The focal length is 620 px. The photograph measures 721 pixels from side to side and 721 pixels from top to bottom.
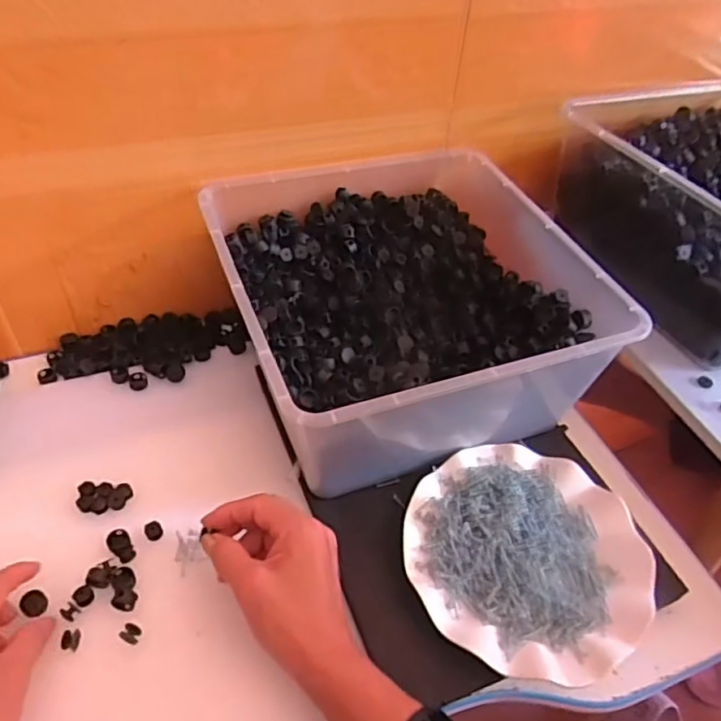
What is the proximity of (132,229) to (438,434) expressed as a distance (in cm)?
34.0

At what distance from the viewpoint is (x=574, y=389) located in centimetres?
55.9

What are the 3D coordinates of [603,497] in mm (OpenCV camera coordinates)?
(197, 111, 506)

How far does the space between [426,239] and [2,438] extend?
1.436ft

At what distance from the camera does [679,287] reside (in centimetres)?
58.9

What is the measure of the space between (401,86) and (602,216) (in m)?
0.253

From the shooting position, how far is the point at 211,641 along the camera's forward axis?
437 mm

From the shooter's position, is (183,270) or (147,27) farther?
(183,270)

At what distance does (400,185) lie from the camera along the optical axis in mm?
656

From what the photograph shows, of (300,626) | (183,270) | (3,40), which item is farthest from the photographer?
(183,270)

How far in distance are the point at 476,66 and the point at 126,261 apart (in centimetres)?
39.1

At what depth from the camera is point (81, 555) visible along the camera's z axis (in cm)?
47.0

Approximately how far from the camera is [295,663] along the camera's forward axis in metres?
0.392

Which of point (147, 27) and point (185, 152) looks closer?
point (147, 27)

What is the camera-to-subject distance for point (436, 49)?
0.582 metres

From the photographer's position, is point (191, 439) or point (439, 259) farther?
point (439, 259)

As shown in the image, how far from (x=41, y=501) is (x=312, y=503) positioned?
217 millimetres

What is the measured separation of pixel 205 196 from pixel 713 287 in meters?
0.461

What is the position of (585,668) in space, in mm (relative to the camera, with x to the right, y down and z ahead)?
(149, 204, 414)

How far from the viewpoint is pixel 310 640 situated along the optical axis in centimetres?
39.2

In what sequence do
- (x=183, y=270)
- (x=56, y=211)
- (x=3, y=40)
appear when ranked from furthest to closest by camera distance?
(x=183, y=270) → (x=56, y=211) → (x=3, y=40)

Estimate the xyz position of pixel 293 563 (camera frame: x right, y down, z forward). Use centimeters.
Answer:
(-4.4, 13.2, 40.7)

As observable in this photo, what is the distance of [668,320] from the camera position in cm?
61.8
